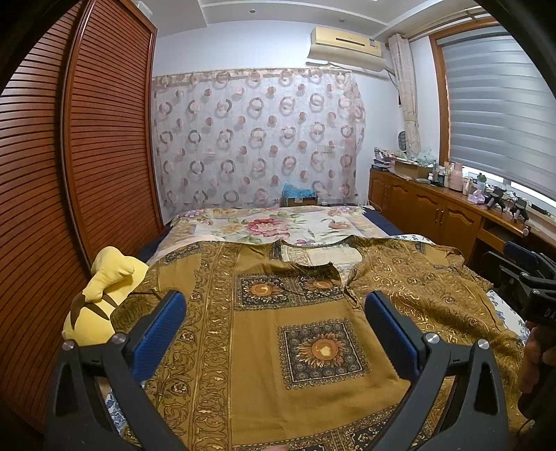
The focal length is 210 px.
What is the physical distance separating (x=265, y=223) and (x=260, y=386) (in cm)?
121.3

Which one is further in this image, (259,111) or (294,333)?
(259,111)

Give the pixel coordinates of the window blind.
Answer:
(497, 111)

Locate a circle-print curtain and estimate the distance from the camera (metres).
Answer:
(257, 139), 2.025 metres

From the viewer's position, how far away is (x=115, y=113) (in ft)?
2.214

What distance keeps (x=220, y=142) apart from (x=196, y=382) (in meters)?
2.141

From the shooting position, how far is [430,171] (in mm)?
1561

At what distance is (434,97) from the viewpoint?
1.374 metres

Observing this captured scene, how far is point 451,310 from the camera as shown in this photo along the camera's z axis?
0.764ft

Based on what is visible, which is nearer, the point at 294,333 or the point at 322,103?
the point at 294,333

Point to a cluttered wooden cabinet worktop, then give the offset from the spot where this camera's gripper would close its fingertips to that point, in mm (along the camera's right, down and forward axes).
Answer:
[450, 194], offset (1355, -318, 1099)

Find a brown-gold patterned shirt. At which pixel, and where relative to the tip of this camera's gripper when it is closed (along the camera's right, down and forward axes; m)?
(278, 347), offset (0.003, 0.112, 0.111)

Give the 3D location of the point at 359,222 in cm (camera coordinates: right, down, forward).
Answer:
(55.5, -5.6, 135.7)

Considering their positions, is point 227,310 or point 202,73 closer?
point 227,310

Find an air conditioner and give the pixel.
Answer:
(348, 43)

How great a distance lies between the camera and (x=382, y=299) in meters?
0.091

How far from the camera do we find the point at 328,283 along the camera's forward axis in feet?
1.184

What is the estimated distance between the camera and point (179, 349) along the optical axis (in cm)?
22.0

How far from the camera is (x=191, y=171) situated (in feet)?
6.724

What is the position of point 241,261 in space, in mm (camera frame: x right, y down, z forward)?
(-68, 59, 416)

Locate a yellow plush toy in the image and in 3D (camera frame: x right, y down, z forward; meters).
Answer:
(104, 298), at (-0.453, 0.180, 0.410)

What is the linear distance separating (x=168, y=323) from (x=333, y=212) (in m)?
1.539

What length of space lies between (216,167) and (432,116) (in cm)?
233.1
